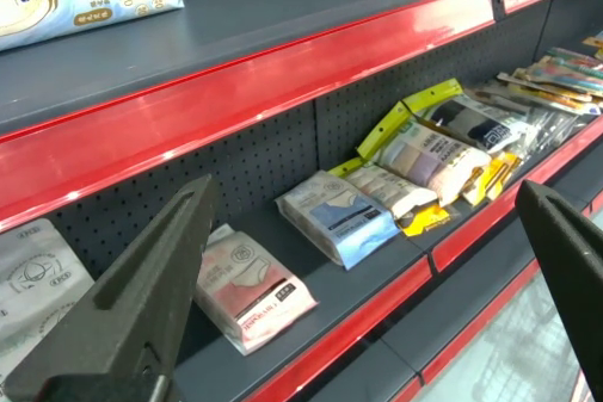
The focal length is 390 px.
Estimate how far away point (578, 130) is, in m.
0.924
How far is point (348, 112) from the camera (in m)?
0.828
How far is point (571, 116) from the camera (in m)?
0.926
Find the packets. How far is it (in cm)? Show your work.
Location: (245, 292)
Opposite edges: (209, 319), (275, 259)
Apparent size = √((275 − 209)² + (319 − 259)²) = 89 px
Physical size ≈ 13.1 cm
Distance = focal length × physical size / apparent size = 390 × 13.1 / 89 = 57.4 cm
